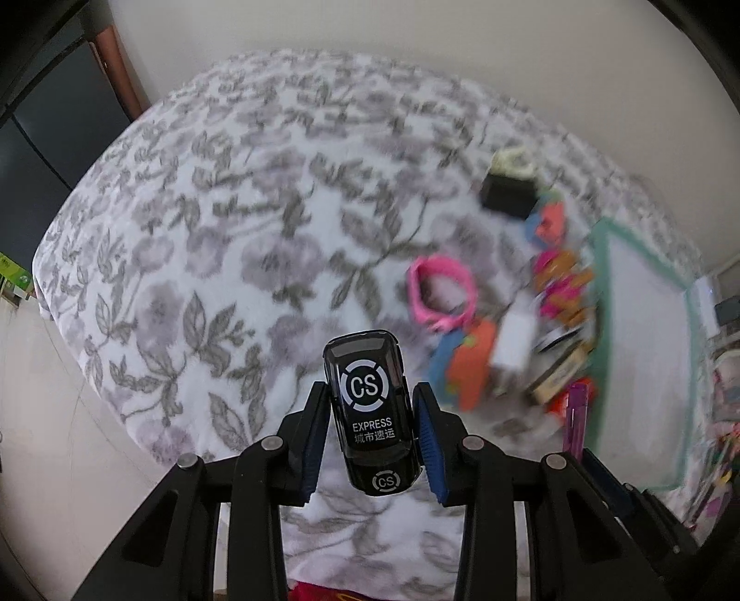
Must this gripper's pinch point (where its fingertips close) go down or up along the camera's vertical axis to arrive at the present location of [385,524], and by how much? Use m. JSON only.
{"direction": "down", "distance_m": 0.120}

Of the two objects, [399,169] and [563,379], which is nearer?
[563,379]

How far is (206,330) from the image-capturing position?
214mm

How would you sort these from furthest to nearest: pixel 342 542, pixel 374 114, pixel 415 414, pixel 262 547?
pixel 374 114 → pixel 342 542 → pixel 415 414 → pixel 262 547

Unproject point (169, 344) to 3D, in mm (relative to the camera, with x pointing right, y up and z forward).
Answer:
(-178, -23, 208)

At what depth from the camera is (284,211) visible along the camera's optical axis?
0.824ft

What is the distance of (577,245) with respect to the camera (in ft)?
0.84

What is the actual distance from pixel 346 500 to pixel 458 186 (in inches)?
12.18

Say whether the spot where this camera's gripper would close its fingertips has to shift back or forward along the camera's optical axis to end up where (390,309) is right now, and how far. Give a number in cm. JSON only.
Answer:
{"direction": "forward", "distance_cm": 9.4}

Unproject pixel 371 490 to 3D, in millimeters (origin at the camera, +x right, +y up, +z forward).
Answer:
(1, -73, 104)

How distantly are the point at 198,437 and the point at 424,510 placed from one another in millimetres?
187

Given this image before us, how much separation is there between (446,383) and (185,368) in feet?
0.69

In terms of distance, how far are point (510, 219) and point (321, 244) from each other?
7.68 inches

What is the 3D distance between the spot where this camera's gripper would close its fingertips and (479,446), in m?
0.07

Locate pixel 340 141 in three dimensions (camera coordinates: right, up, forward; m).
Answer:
(-0.033, 0.206, 0.286)

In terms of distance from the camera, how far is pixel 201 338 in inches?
8.33

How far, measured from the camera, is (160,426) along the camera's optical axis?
18.5cm

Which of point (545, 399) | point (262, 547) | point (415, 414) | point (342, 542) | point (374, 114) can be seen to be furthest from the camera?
point (374, 114)

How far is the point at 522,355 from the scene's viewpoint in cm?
17.4

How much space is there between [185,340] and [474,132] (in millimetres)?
414

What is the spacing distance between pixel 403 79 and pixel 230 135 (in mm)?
294

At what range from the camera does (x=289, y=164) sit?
27.2 cm

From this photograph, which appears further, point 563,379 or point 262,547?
point 563,379

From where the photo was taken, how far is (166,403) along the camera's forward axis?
192 millimetres

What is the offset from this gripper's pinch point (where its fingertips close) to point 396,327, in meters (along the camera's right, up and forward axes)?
(0.022, 0.028, 0.089)

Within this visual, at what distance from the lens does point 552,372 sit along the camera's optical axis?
0.20m
